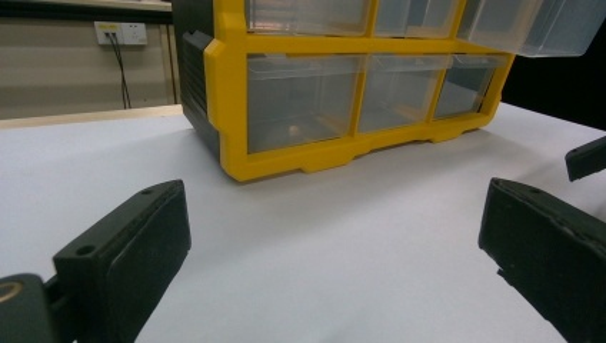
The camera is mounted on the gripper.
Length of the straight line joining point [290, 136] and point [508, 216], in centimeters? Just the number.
22.1
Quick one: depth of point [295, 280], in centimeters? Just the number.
18.6
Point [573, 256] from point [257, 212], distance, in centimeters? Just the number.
20.1
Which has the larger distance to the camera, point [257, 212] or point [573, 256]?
point [257, 212]
